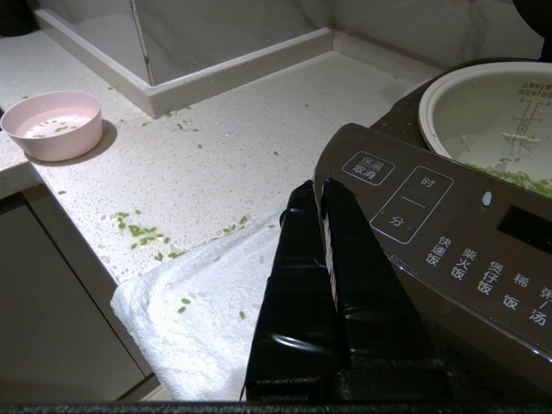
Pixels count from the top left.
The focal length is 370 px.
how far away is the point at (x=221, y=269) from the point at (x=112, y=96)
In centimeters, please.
Roughly 41.8 centimeters
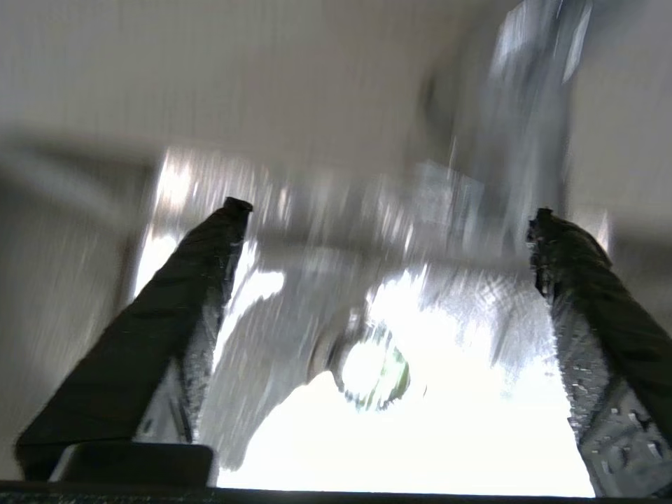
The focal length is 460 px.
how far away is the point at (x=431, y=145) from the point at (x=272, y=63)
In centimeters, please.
Roughly 9.6 centimeters
